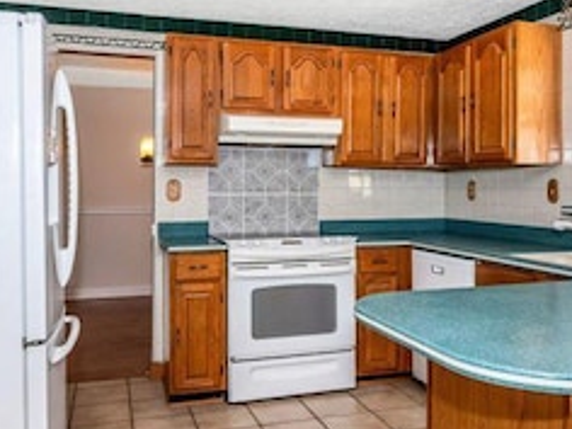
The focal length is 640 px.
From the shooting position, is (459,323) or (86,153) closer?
(459,323)

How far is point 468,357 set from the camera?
4.25ft

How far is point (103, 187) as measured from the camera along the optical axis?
23.4ft

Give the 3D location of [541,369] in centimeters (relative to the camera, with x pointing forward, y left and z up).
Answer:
(122, -49, -30)

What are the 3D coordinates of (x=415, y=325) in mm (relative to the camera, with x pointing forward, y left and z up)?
(1567, -321, -272)

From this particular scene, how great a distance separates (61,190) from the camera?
2452 millimetres

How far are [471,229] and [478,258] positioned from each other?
1.19m

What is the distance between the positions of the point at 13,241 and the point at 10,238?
0.04 ft

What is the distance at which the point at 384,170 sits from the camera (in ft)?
15.6

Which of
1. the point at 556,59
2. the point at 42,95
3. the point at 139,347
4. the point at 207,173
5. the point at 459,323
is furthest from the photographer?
the point at 139,347

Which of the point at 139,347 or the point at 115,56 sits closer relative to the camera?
the point at 115,56

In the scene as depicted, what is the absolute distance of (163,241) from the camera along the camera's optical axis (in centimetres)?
407

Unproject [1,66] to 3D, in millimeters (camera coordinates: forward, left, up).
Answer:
(2099, 918, 481)

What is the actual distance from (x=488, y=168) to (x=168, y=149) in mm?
2051

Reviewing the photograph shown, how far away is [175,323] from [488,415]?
7.81 ft

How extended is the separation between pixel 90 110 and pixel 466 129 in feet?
14.9

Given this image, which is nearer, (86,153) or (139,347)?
(139,347)

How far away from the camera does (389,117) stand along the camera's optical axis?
172 inches

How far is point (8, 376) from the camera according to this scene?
7.09 feet

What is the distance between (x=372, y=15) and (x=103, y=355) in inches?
124

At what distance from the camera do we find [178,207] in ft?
14.1

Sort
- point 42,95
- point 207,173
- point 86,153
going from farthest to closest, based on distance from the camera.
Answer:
point 86,153 > point 207,173 > point 42,95

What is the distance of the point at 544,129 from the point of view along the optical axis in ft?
11.8
